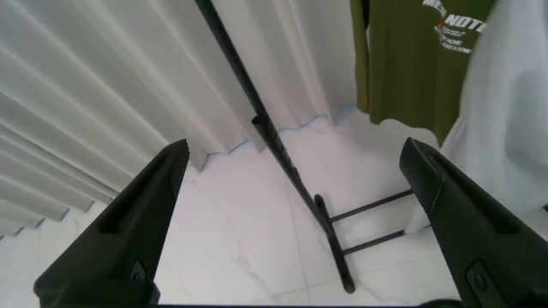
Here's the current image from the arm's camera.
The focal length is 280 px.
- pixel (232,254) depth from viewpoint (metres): 1.26
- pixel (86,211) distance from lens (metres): 1.76
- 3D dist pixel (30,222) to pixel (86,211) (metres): 0.39
